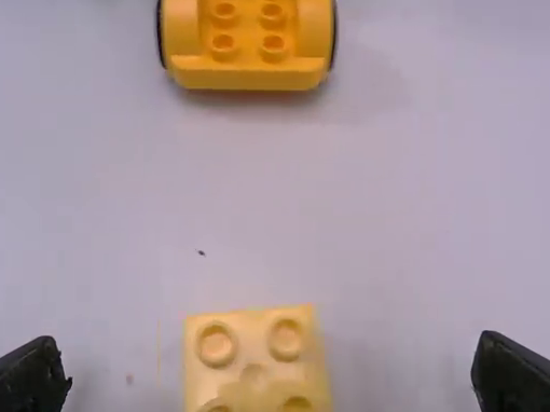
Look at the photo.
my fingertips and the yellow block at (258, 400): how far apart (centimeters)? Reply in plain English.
From the fingertips, the distance to the yellow block at (258, 400) comes to 1 cm.
